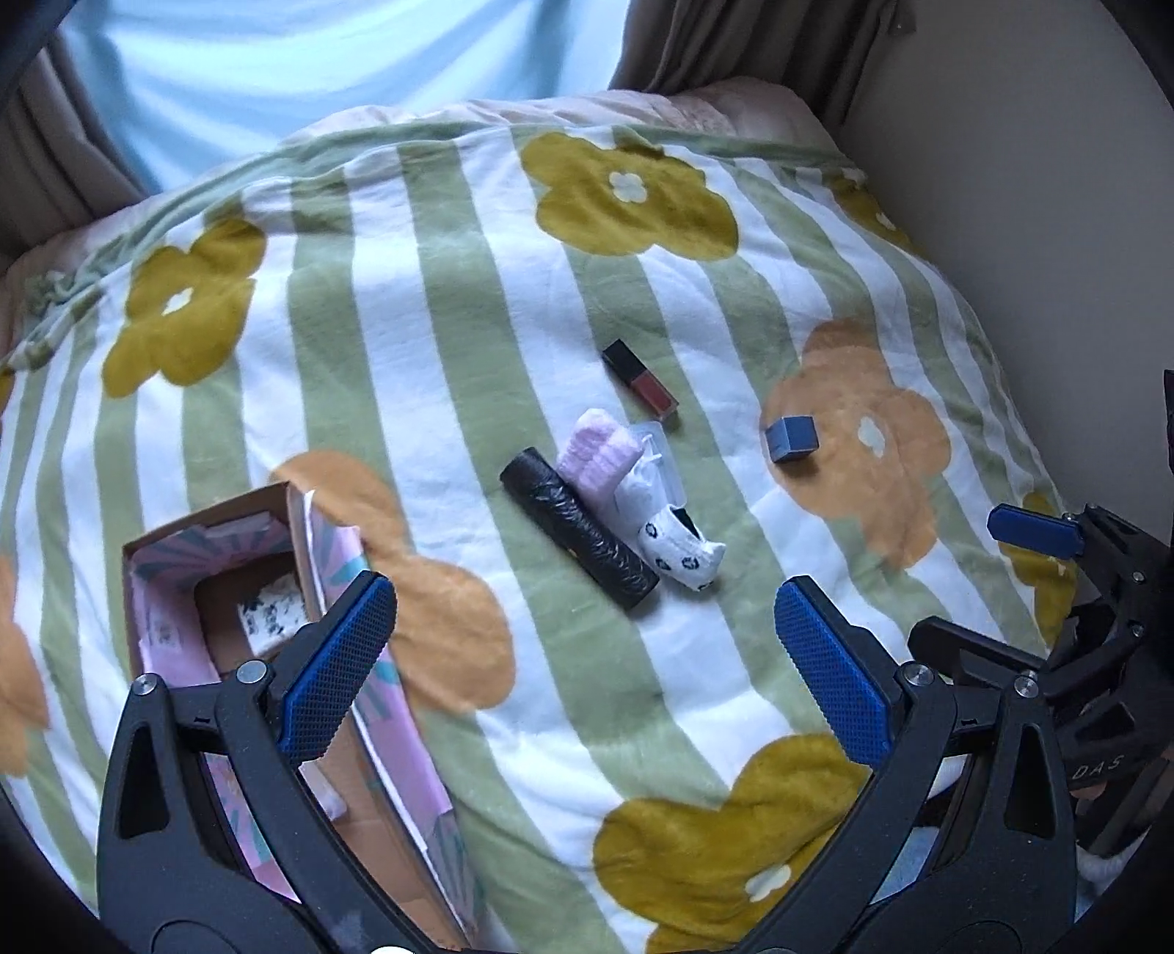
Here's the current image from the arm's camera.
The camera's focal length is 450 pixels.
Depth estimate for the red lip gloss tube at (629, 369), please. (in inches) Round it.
16 in
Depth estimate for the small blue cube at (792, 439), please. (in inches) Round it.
16 in
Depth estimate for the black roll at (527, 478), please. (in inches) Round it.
14 in
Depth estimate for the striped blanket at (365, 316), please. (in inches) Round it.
15 in
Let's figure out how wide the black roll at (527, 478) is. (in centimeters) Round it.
4 cm
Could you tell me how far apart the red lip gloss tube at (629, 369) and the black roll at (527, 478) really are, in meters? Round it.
0.14 m
